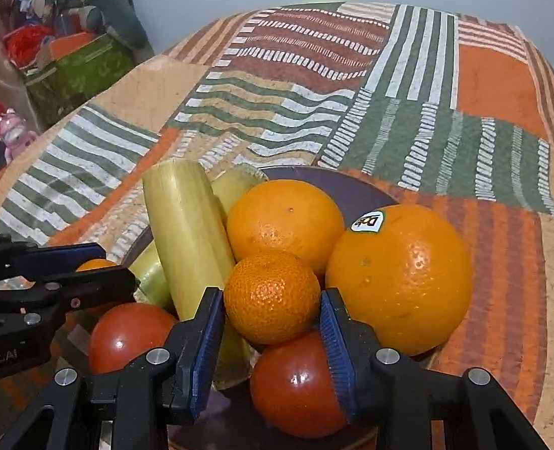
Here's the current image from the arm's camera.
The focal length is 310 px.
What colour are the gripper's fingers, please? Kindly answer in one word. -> Black
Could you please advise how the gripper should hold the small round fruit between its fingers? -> Please hold it gently but securely around its sides, so that it is neither squashed nor dropped.
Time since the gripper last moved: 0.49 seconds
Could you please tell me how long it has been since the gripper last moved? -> It has been 0.49 seconds since the gripper last moved.
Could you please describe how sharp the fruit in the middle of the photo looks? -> Fairly sharp and clear
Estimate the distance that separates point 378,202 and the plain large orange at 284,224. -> roughly 0.073 meters
